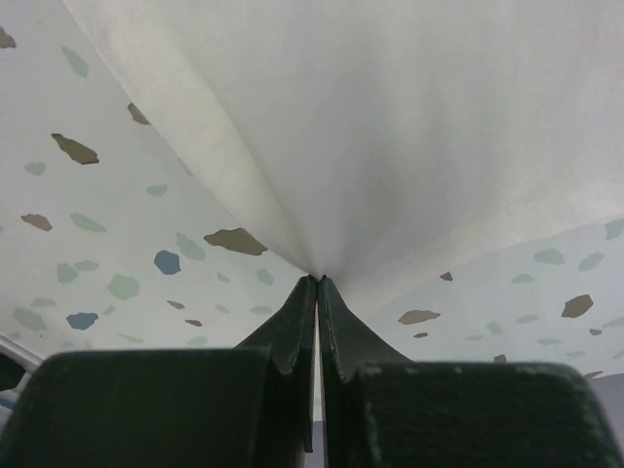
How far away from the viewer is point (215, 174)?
140 millimetres

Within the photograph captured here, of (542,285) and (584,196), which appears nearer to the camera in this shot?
(584,196)

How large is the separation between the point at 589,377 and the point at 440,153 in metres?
0.209

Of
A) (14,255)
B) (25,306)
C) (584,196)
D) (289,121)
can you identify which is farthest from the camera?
(25,306)

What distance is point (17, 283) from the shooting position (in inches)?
7.16

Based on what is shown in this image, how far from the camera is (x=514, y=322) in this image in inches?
8.00

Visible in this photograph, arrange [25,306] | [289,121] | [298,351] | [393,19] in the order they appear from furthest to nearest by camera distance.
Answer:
[25,306]
[289,121]
[393,19]
[298,351]

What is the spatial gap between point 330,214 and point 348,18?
70 mm

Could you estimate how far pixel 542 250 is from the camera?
0.166 m

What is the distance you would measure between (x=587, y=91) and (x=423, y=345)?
149mm

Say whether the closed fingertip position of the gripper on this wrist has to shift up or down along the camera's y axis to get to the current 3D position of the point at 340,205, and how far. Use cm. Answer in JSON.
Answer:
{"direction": "up", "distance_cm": 3.1}

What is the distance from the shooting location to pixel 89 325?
20.6cm

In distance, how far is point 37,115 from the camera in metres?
0.124

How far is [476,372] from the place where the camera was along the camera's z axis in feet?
0.108

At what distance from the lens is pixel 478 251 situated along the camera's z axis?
0.548ft

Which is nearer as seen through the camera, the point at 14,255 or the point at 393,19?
the point at 393,19

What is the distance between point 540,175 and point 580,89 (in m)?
0.032

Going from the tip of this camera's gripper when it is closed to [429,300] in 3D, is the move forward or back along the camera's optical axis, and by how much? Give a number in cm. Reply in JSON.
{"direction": "forward", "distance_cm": 4.2}

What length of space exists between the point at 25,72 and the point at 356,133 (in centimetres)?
10.4

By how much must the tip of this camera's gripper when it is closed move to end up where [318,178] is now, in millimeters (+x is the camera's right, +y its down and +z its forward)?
(1, -40, -7)

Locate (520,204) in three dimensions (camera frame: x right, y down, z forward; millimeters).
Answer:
(79, -14, 150)

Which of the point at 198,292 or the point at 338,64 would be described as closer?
the point at 338,64

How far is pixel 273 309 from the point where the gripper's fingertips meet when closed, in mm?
55

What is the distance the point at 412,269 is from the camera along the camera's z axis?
0.576 ft

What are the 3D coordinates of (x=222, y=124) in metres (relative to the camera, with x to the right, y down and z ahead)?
(-0.032, -0.039, 0.128)

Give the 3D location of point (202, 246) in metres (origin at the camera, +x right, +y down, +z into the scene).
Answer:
(-0.051, 0.003, 0.166)
